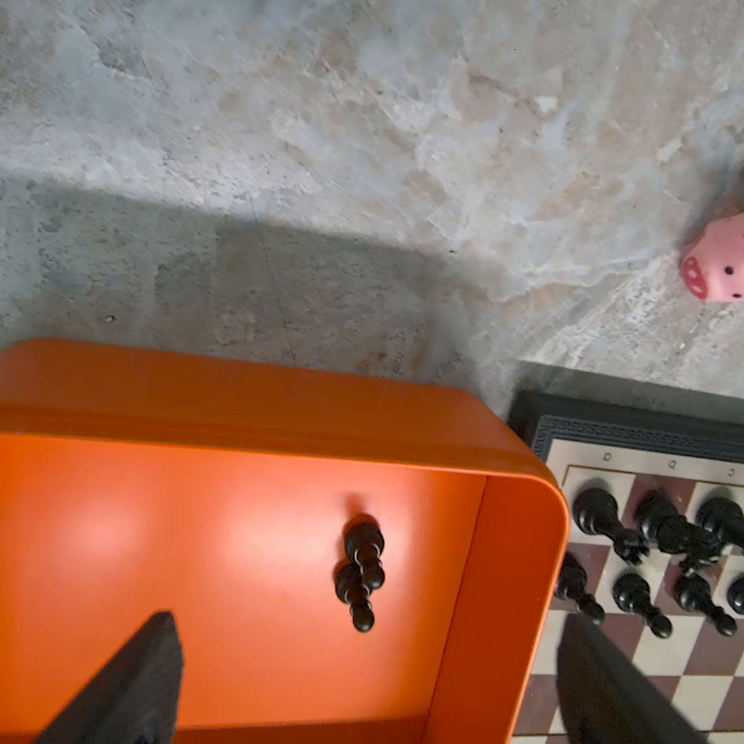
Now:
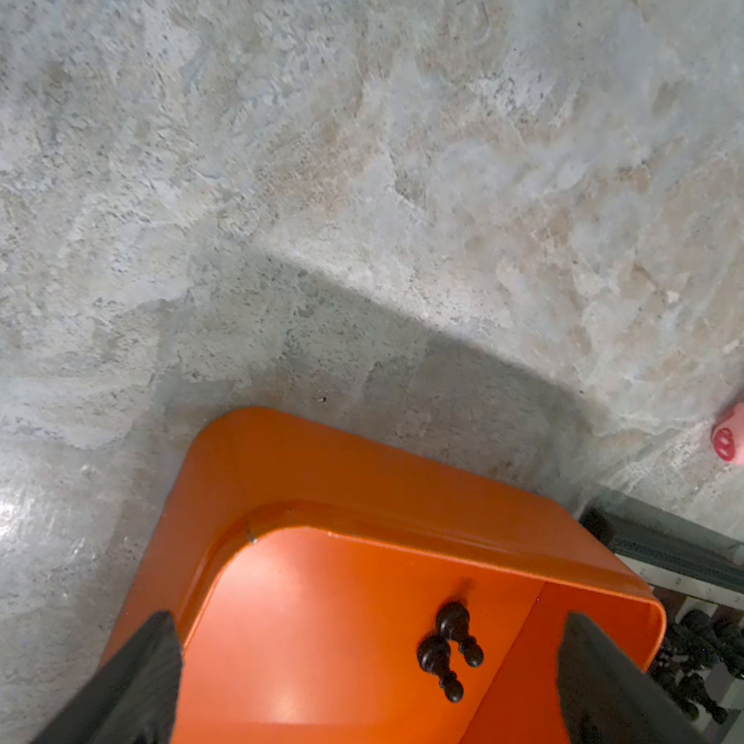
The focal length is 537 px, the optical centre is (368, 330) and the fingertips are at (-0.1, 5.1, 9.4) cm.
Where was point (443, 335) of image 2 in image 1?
[233, 219]
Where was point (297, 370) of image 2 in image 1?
[67, 291]
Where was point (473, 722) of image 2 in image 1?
[445, 653]
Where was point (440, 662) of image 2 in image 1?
[355, 590]
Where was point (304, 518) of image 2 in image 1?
out of view
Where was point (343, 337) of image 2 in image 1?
[108, 245]
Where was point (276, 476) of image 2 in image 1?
out of view
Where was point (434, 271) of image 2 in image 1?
[190, 147]
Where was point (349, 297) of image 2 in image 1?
[96, 199]
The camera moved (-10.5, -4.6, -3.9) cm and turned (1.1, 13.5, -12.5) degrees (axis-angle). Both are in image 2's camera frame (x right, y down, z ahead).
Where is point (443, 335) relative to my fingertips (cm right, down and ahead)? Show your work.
Match in image 1: (233, 219)
Lens distortion: small
With the camera's turn undone = (233, 219) rotated by (-1.1, -13.5, 12.5) degrees = (119, 177)
Disparity in x = 119 − 443 = -324 px
Pixels from centre = 119 − 368 = -249 px
Depth = (focal length × move right − pixels from centre × move ahead) / disparity = (537 × (-10.5) − (-249) × (-3.9)) / (-324) = (-5638.5 − 971.1) / (-324) = -6609.6 / (-324) = 20.4 cm
Right of the camera = (x − centre x) × depth / focal length = (443 − 368) × 20.4 / 537 = 2.8 cm
Down from the camera = (y − centre y) × depth / focal length = (335 − 330) × 20.4 / 537 = 0.2 cm
From the fingertips = (right, down, depth) − fingertips = (2.8, 0.2, 20.4) − (-0.1, 5.1, 9.4) = (2.9, -4.9, 11.0) cm
Between the fingers? no
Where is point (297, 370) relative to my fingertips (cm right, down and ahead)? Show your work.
Match in image 1: (67, 291)
Lens distortion: small
With the camera's turn undone = (67, 291) rotated by (-1.1, -13.5, 12.5) degrees = (-108, 204)
Disparity in x = -108 − 297 = -405 px
Pixels from centre = -108 − 368 = -476 px
Depth = (focal length × move right − pixels from centre × move ahead) / disparity = (537 × (-10.5) − (-476) × (-3.9)) / (-405) = (-5638.5 − 1856.4) / (-405) = -7494.9 / (-405) = 18.5 cm
Right of the camera = (x − centre x) × depth / focal length = (297 − 368) × 18.5 / 537 = -2.4 cm
Down from the camera = (y − centre y) × depth / focal length = (370 − 330) × 18.5 / 537 = 1.4 cm
From the fingertips = (right, down, depth) − fingertips = (-2.4, 1.4, 18.5) − (-0.1, 5.1, 9.4) = (-2.3, -3.7, 9.1) cm
Between the fingers? no
